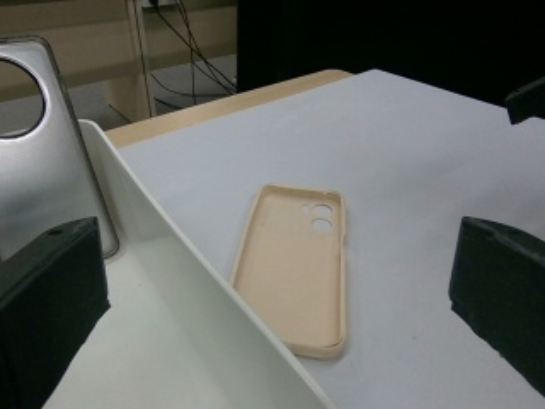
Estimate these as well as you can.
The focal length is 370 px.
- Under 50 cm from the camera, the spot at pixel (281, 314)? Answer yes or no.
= yes
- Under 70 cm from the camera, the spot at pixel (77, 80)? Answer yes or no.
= no
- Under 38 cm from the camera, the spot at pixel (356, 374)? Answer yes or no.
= yes
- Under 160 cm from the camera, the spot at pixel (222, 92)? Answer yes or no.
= no
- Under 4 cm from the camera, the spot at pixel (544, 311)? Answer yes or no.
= no
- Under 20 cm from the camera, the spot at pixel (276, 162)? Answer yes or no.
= no
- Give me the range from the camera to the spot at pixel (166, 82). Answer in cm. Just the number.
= 207.2
